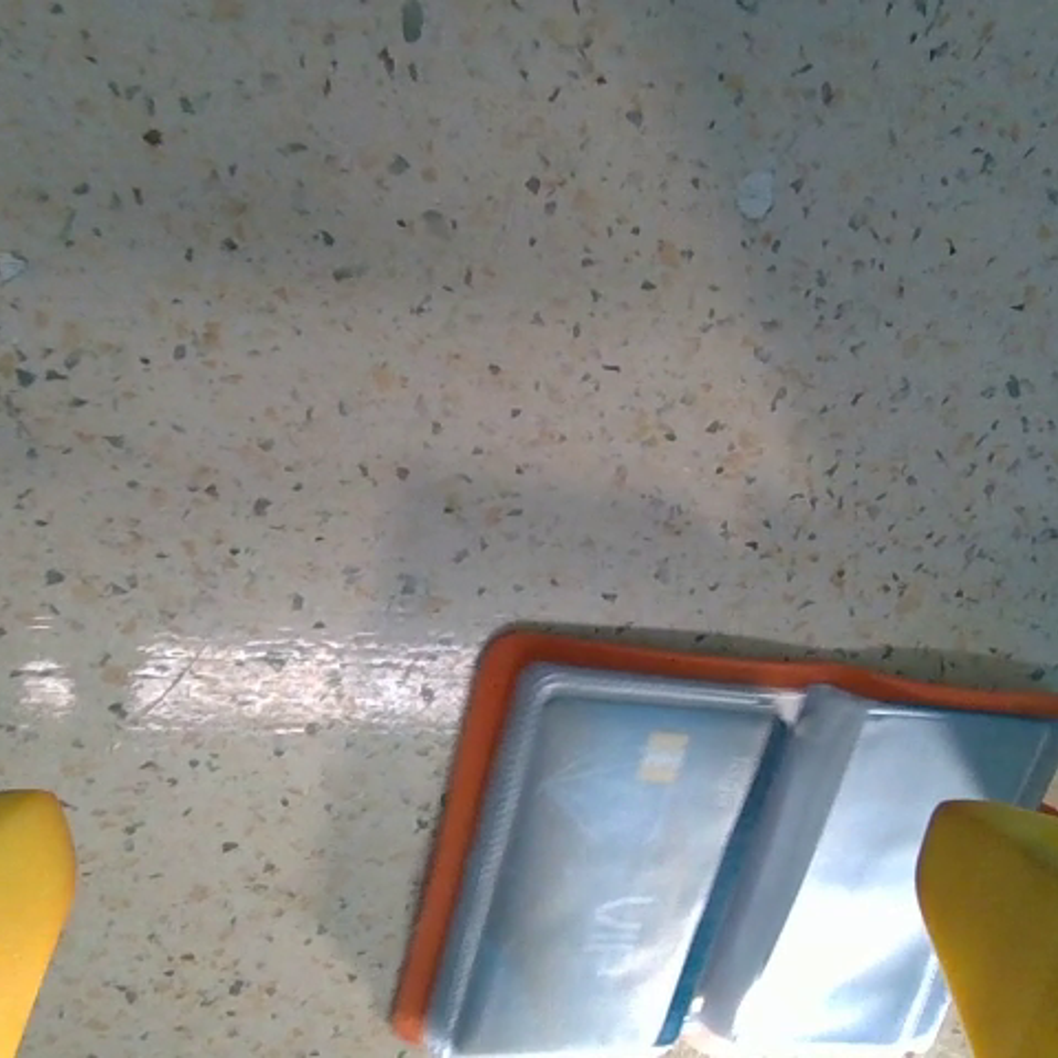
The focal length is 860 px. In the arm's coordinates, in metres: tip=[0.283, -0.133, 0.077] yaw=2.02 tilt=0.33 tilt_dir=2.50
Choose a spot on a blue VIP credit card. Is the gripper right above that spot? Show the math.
Blue VIP credit card: at (624, 772)
Where the gripper would land: (385, 603)
Offset right in the picture ≈ 0.043 m
Offset up in the picture ≈ -0.036 m
Picture right, in the arm's axes = (cos(yaw), sin(yaw)) = (cos(2.02), sin(2.02)) = (-0.434, 0.901)
Picture up, in the arm's axes = (-sin(yaw), cos(yaw)) = (-0.901, -0.434)
Move = offset right * picture right + offset up * picture up = 0.043 * (-0.434, 0.901) + (-0.036) * (-0.901, -0.434) = (0.014, 0.054) m
Goal = tip + move = (0.283, -0.133) + (0.014, 0.054) = (0.297, -0.079) m
Distance to move = sqrt(0.014^2 + 0.054^2) = 0.056 m
Lined up (within 0.02 m)? 0.056 >= 0.02, so no
